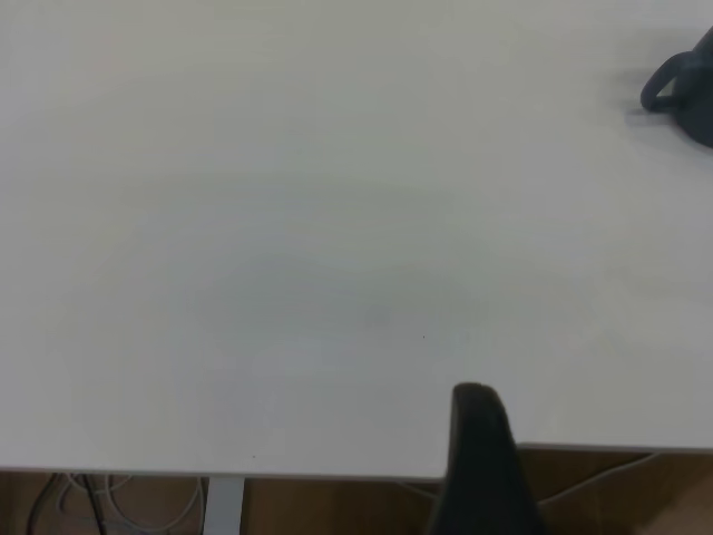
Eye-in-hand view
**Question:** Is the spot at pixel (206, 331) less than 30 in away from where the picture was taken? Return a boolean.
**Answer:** True

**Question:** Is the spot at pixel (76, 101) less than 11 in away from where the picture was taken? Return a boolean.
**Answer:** False

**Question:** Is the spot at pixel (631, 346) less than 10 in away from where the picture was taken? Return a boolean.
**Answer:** False

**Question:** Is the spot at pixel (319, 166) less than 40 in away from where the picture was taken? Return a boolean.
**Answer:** True

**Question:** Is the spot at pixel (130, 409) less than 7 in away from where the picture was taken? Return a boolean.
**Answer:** False

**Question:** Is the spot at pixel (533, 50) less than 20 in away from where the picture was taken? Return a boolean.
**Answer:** False

